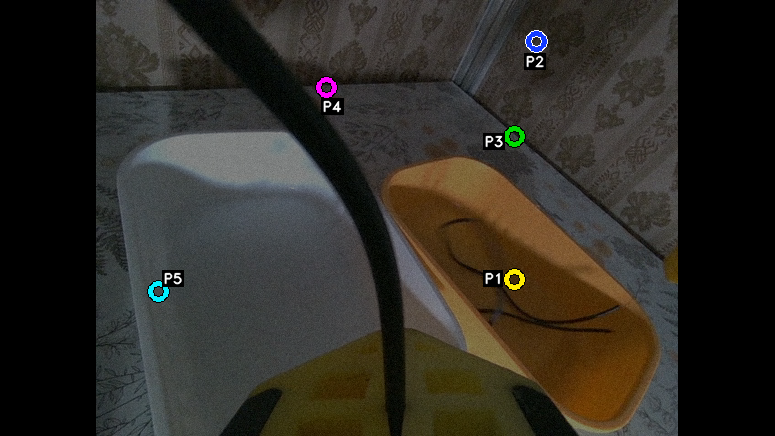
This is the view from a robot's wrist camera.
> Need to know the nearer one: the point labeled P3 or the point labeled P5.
The point labeled P5.
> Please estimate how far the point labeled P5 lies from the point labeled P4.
Around 362 mm.
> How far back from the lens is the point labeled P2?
Around 606 mm.
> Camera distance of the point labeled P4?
Around 499 mm.
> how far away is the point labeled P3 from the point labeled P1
Around 334 mm.
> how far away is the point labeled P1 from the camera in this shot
Around 361 mm.
